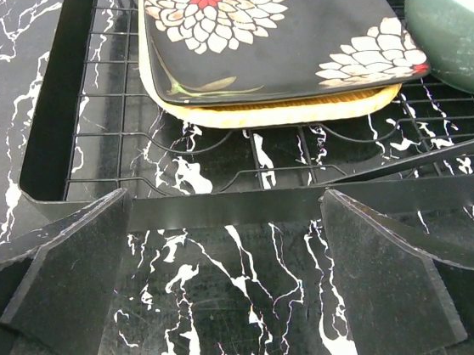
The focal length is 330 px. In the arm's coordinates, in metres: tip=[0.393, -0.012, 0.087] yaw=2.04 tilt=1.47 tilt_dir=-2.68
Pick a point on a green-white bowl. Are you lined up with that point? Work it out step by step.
Green-white bowl: at (455, 19)
Where the gripper would land, going straight down: (228, 252)
Offset right in the picture: about 0.156 m
Offset up in the picture: about 0.132 m
Picture right, in the arm's axes = (cos(yaw), sin(yaw)) = (cos(2.04), sin(2.04)) = (-0.452, 0.892)
Picture up, in the arm's axes = (-sin(yaw), cos(yaw)) = (-0.892, -0.452)
Move = offset right * picture right + offset up * picture up = 0.156 * (-0.452, 0.892) + 0.132 * (-0.892, -0.452) = (-0.188, 0.079) m
Target = tip + move = (0.393, -0.012) + (-0.188, 0.079) = (0.205, 0.067) m
Distance to move = sqrt((-0.188)^2 + 0.079^2) = 0.204 m
Lined up (within 0.02 m)? 0.204 >= 0.02, so no
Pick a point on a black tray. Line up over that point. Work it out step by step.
Black tray: at (47, 134)
Where the gripper would land, going straight down: (228, 252)
Offset right in the picture: about -0.103 m
Offset up in the picture: about 0.050 m
Picture right, in the arm's axes = (cos(yaw), sin(yaw)) = (cos(2.04), sin(2.04)) = (-0.452, 0.892)
Picture up, in the arm's axes = (-sin(yaw), cos(yaw)) = (-0.892, -0.452)
Move = offset right * picture right + offset up * picture up = -0.103 * (-0.452, 0.892) + 0.050 * (-0.892, -0.452) = (0.002, -0.114) m
Target = tip + move = (0.393, -0.012) + (0.002, -0.114) = (0.395, -0.126) m
Distance to move = sqrt(0.002^2 + (-0.114)^2) = 0.114 m
Lined up before moving (within 0.02 m)? 0.114 >= 0.02, so no
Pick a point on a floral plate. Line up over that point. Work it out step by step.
Floral plate: at (268, 15)
Where the gripper would land, going straight down: (228, 252)
Offset right in the picture: about 0.035 m
Offset up in the picture: about 0.184 m
Picture right, in the arm's axes = (cos(yaw), sin(yaw)) = (cos(2.04), sin(2.04)) = (-0.452, 0.892)
Picture up, in the arm's axes = (-sin(yaw), cos(yaw)) = (-0.892, -0.452)
Move = offset right * picture right + offset up * picture up = 0.035 * (-0.452, 0.892) + 0.184 * (-0.892, -0.452) = (-0.180, -0.052) m
Target = tip + move = (0.393, -0.012) + (-0.180, -0.052) = (0.213, -0.064) m
Distance to move = sqrt((-0.180)^2 + (-0.052)^2) = 0.187 m
Lined up before moving (within 0.02 m)? 0.187 >= 0.02, so no
